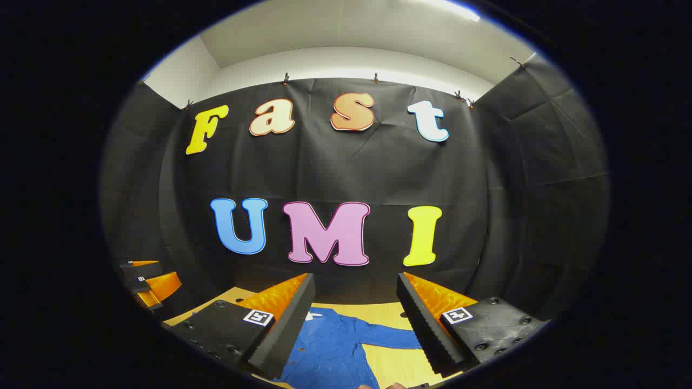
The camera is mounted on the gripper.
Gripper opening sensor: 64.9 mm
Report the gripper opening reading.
The gripper opening reads 64.9 mm.

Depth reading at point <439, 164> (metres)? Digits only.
0.697

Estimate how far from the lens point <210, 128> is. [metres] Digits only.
0.679

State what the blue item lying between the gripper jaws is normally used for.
Wearing on the upper body

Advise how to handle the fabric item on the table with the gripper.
Pinch an edge gently and lift slowly

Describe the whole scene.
A fisheye view shows a black cloth backdrop with colourful letters spelling "Fast UMI". Below it, a blue long-sleeved garment lies on a light wooden table. Black and orange gripper jaws with square markers reach in from the bottom, and another similar black and orange part is visible at the left.

